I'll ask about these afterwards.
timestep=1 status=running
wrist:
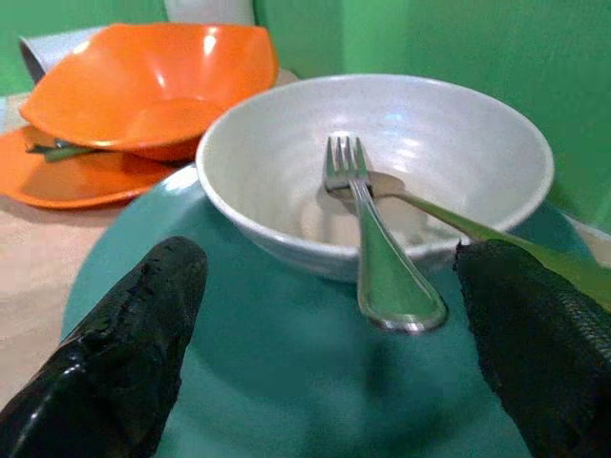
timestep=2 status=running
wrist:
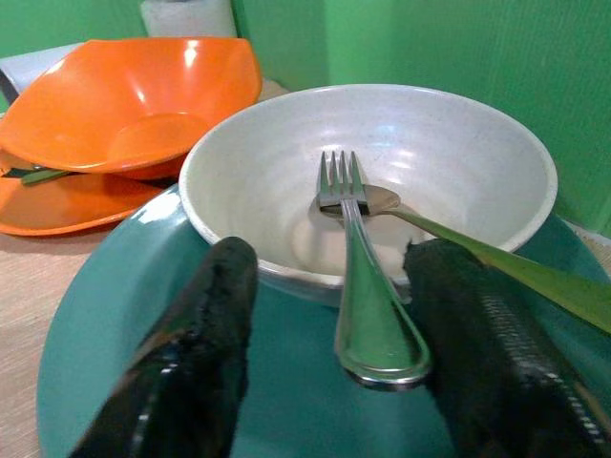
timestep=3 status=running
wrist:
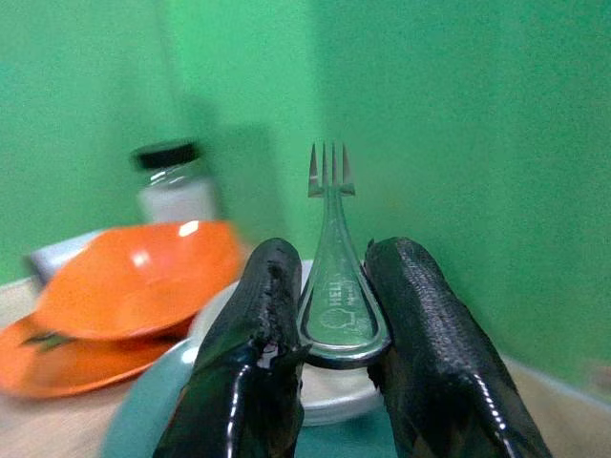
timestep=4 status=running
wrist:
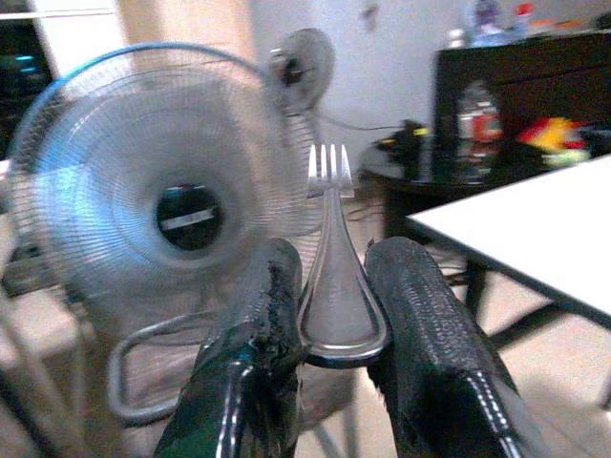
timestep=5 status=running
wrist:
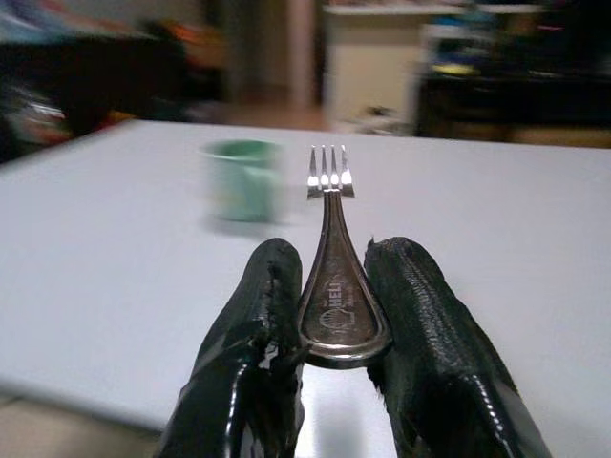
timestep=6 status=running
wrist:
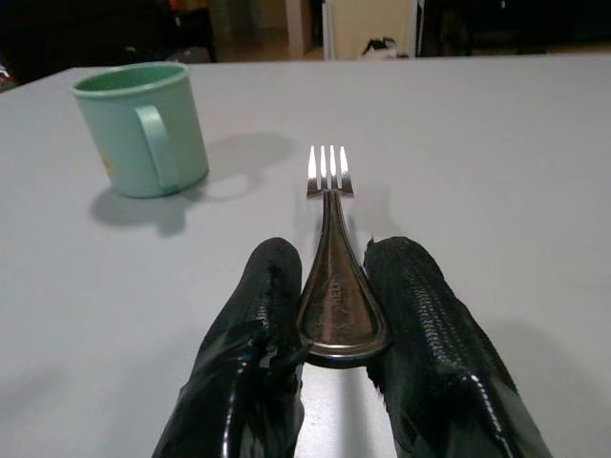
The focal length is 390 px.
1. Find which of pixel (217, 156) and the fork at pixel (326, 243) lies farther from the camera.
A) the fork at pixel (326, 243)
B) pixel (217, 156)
B)
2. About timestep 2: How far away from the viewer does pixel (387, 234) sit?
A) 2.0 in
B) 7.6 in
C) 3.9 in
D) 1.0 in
B)
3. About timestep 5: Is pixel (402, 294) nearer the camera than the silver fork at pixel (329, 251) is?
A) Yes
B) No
A)
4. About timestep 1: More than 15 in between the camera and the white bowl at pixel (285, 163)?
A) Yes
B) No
B)
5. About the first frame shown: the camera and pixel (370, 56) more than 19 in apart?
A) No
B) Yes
A)
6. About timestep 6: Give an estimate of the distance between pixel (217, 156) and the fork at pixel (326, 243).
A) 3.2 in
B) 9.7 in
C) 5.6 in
B)
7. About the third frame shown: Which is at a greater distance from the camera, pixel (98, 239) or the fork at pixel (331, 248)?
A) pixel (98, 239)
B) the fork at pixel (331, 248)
A)
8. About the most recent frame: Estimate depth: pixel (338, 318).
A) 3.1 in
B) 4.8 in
A)
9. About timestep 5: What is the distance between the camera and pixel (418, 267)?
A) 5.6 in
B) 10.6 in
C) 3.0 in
C)
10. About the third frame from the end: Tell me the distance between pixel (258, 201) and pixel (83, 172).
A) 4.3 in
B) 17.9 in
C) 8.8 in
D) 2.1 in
C)
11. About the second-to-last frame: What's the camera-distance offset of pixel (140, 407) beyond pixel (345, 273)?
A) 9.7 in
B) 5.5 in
B)
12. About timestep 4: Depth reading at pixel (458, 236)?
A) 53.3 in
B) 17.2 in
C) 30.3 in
B)
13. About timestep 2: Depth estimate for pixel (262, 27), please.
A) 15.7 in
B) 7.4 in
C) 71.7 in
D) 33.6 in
A)
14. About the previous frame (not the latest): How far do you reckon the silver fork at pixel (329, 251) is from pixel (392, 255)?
0.8 in.
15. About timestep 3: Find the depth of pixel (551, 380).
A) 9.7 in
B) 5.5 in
A)
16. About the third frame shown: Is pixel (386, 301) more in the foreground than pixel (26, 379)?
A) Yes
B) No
A)
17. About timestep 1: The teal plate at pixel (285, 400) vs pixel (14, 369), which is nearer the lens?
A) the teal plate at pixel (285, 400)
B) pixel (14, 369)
A)
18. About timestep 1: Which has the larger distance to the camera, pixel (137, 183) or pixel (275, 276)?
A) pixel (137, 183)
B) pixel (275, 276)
A)
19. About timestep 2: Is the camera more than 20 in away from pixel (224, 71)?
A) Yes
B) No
B)
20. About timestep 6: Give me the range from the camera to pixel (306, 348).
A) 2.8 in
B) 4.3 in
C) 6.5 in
A)
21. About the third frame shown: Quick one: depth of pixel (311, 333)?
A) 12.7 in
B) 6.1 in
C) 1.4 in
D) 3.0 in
D)
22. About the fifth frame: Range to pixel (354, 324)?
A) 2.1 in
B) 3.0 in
B)
